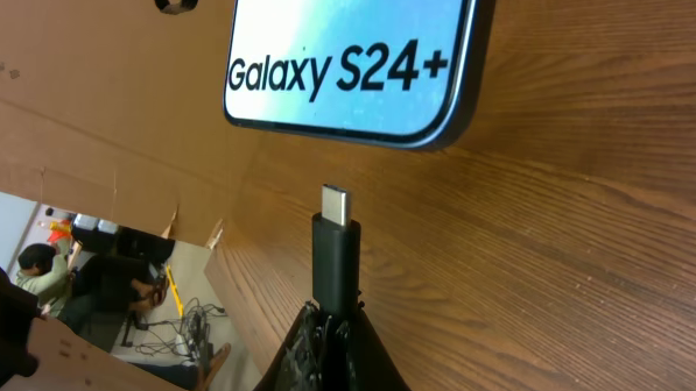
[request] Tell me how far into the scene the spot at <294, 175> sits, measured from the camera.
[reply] About 714 millimeters from the camera.
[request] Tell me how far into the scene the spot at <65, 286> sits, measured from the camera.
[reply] About 3005 millimeters from the camera.
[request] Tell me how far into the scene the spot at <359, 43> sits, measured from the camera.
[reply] About 73 millimeters from the camera.
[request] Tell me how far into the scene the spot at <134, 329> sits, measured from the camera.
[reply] About 3254 millimeters from the camera.
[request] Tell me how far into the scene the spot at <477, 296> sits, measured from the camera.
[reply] About 380 millimeters from the camera.
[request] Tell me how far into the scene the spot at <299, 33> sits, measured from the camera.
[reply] About 85 millimeters from the camera.
